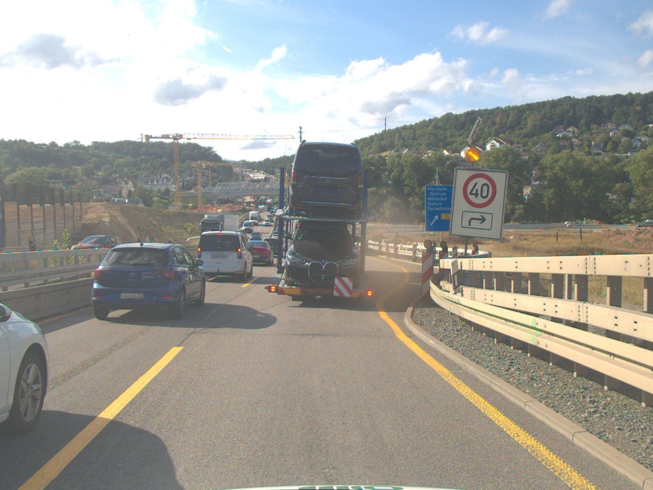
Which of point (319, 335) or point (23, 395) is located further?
point (319, 335)

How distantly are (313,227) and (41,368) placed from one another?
12.1 meters

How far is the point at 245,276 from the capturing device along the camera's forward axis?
80.4 ft

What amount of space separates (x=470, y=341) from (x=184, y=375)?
458cm

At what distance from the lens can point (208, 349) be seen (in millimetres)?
9395

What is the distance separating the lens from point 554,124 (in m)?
15.0

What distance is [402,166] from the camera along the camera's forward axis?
15998mm

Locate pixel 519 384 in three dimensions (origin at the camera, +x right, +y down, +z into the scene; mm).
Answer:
(2063, 1419, 7082)

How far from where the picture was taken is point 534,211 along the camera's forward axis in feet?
51.0

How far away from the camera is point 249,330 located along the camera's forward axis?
38.6ft

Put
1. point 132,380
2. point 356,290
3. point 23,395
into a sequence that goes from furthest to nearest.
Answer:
point 356,290 → point 132,380 → point 23,395

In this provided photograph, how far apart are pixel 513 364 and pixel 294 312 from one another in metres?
7.20

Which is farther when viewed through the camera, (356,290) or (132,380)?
(356,290)

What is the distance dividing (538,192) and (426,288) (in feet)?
11.2

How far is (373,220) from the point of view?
16215mm

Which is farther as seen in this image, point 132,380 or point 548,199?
point 548,199

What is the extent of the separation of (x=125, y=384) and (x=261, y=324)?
5.64 metres

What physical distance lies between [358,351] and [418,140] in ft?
26.0

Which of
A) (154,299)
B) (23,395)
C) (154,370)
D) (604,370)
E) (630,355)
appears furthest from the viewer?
(154,299)

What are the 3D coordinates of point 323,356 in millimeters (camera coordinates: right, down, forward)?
(-47, 1456, 9023)

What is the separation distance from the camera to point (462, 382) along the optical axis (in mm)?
7426

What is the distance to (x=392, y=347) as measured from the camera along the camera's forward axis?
1005cm

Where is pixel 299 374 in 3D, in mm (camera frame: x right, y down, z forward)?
(-315, 1465, 7822)
